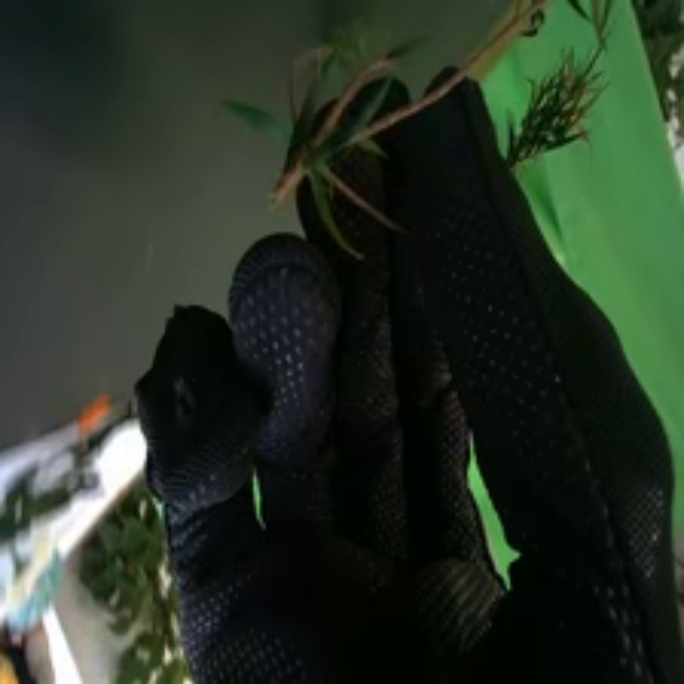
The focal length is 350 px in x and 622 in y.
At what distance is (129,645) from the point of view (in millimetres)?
2725

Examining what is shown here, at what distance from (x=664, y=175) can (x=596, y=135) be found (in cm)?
20.5

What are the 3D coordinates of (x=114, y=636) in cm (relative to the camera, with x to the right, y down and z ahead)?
(-181.9, 131.8, 269.5)

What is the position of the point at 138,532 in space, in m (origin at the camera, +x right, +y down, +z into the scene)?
(-1.685, 0.888, 2.796)

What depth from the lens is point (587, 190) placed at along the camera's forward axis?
116.6cm

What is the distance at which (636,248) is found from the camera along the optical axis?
3.761ft

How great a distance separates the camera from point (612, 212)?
3.779 ft

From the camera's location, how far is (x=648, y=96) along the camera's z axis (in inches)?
42.11

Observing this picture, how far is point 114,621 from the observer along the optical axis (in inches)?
106.41

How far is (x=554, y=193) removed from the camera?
1.200 m

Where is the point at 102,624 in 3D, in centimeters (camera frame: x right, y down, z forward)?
(-188.8, 124.6, 265.6)

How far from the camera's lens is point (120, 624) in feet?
8.910

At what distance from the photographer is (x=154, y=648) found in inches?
109.30

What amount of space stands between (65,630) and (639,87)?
3.609 m

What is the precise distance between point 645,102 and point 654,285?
33.9 centimetres
